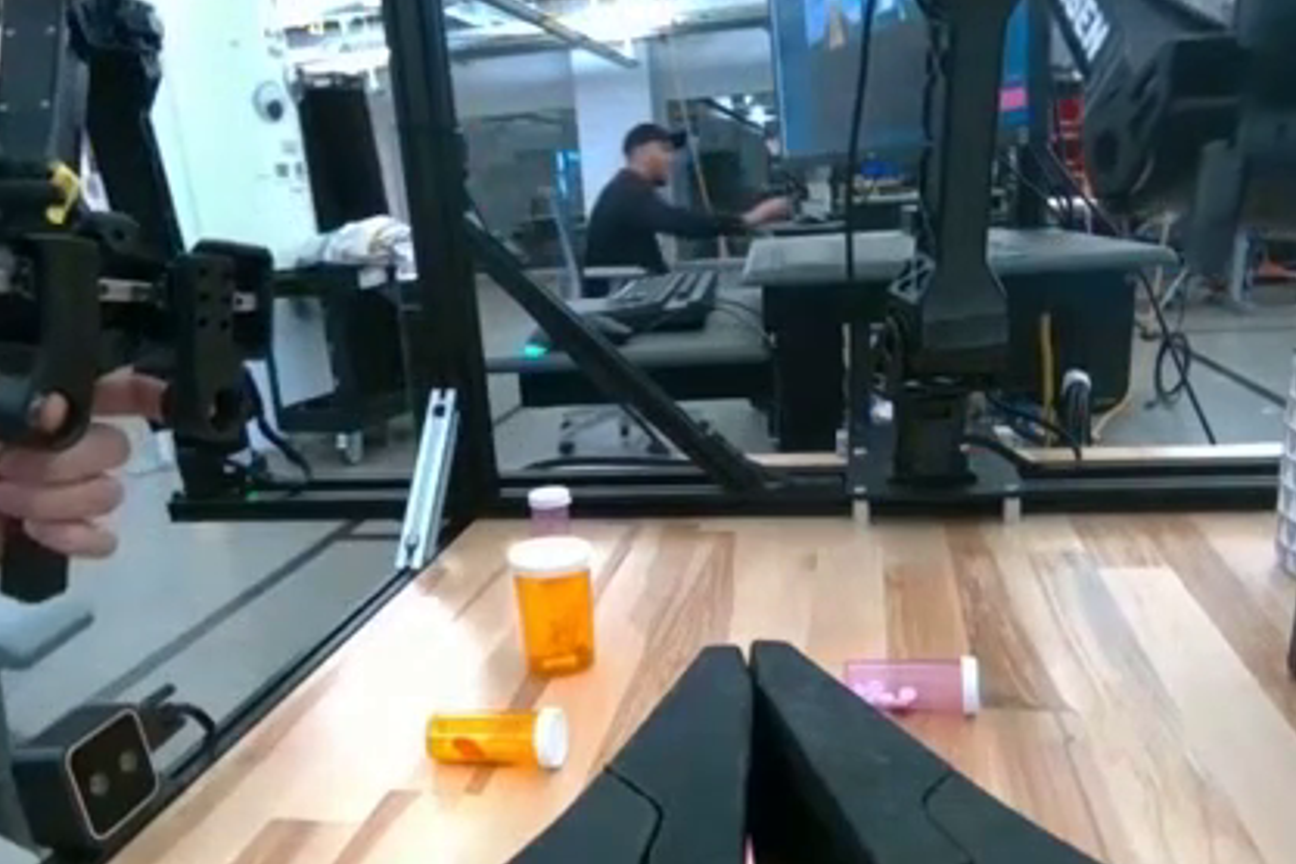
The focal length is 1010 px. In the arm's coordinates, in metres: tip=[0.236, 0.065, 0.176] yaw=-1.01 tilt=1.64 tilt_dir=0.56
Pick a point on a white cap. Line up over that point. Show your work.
White cap: pixel (545, 557)
Spot straight below the gripper: below the picture
Offset right in the picture ≈ -0.084 m
Offset up in the picture ≈ 0.423 m
Picture right, in the arm's axes = (cos(yaw), sin(yaw)) = (cos(-1.01), sin(-1.01)) = (0.532, -0.847)
Picture up, in the arm's axes = (-sin(yaw), cos(yaw)) = (0.847, 0.532)
Move = offset right * picture right + offset up * picture up = -0.084 * (0.532, -0.847) + 0.423 * (0.847, 0.532) = (0.314, 0.296) m
Goal = tip + move = (0.236, 0.065) + (0.314, 0.296) = (0.550, 0.361) m
Length of the move = sqrt(0.314^2 + 0.296^2) = 0.432 m
Lined up to begin with (within 0.02 m)? 0.432 >= 0.02, so no
